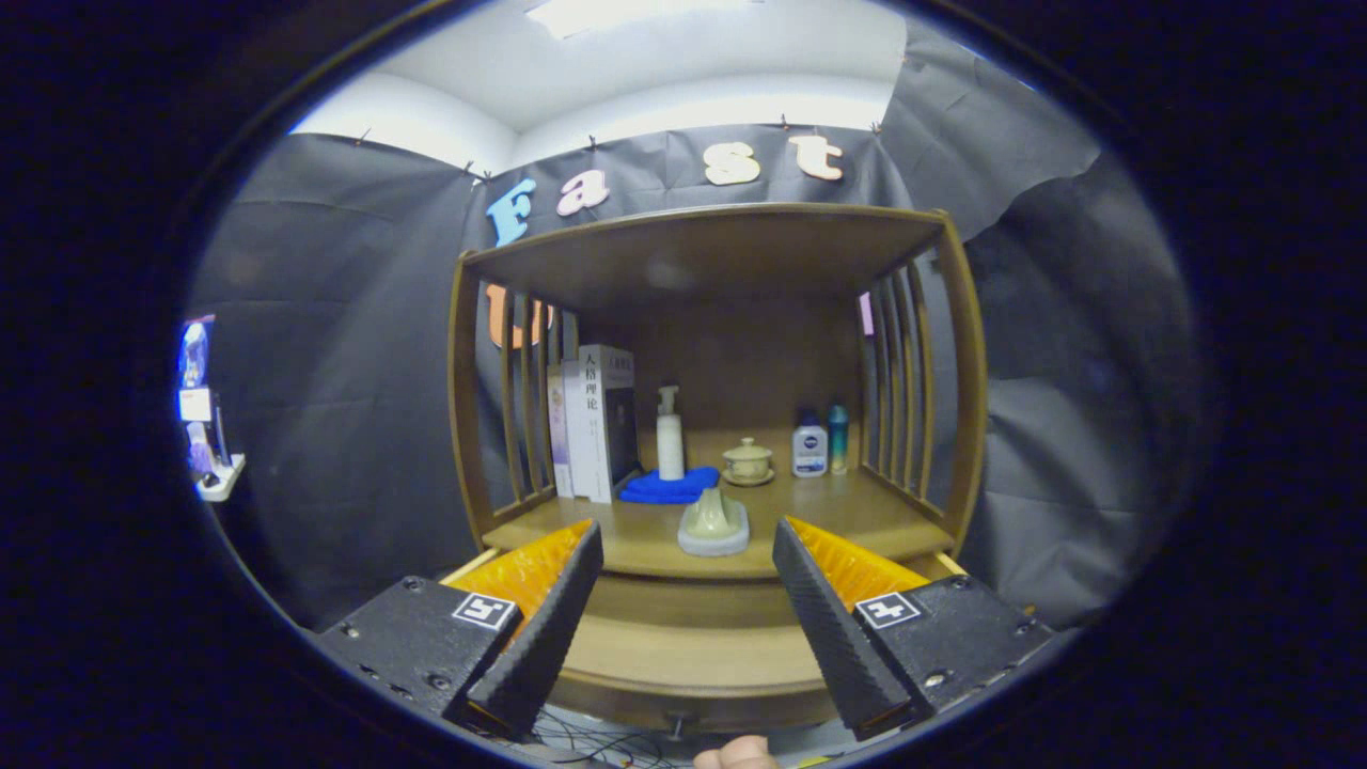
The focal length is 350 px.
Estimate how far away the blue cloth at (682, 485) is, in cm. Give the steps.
True size ≈ 14.6 cm
Edges: (622, 490), (716, 483)
Apparent size = √((716 − 622)² + (490 − 483)²) = 94 px
Distance from the camera = focal length × true size ÷ apparent size = 350 × 14.6 ÷ 94 = 54.4 cm
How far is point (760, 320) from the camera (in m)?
0.612
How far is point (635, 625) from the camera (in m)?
0.317
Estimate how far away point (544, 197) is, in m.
1.018
